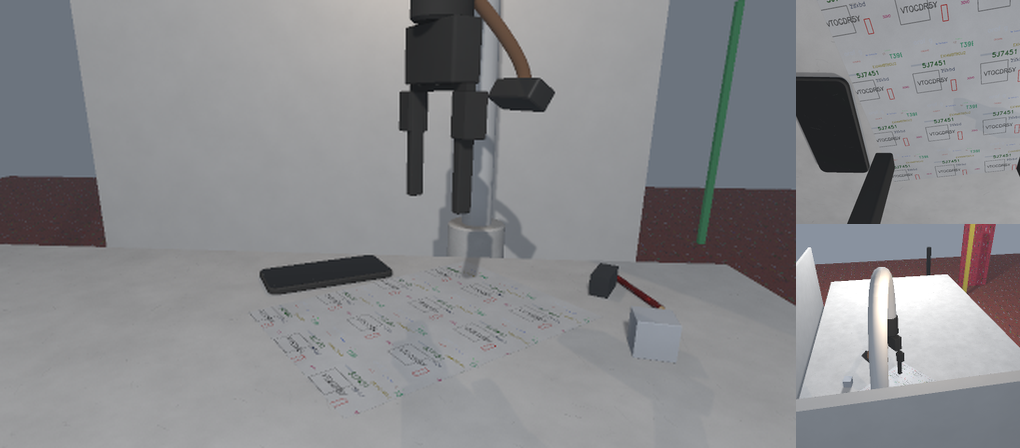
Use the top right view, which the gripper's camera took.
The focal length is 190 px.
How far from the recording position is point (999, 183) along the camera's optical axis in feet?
0.976

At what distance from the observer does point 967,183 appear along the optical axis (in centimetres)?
30.6

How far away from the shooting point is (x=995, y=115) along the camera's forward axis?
0.232 m

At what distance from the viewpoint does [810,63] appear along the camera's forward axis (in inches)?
9.08

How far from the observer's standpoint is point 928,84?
8.76 inches

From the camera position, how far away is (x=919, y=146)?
27.5cm

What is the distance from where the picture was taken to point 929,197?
1.102 feet

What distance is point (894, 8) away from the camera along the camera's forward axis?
0.613 ft

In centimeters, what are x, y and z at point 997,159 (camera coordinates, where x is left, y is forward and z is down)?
(-13.3, 27.0, 7.1)

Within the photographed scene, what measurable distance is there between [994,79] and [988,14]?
0.223 ft

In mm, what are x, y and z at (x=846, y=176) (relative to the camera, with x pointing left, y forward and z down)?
(95, 329, 103)

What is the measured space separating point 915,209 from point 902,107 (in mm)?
220

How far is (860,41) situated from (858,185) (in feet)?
0.780

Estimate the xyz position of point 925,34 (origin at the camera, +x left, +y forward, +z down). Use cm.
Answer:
(-1.8, 19.4, -7.8)

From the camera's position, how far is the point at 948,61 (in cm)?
20.5
